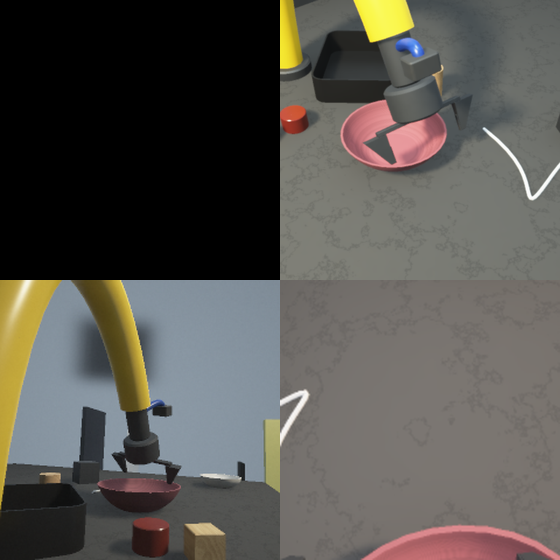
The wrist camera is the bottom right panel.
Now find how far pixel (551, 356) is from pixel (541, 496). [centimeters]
About 11.1cm

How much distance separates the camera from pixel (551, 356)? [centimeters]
About 20.4cm

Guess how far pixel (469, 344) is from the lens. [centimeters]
About 21.6cm

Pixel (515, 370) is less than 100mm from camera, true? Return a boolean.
False

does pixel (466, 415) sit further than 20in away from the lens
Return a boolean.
False

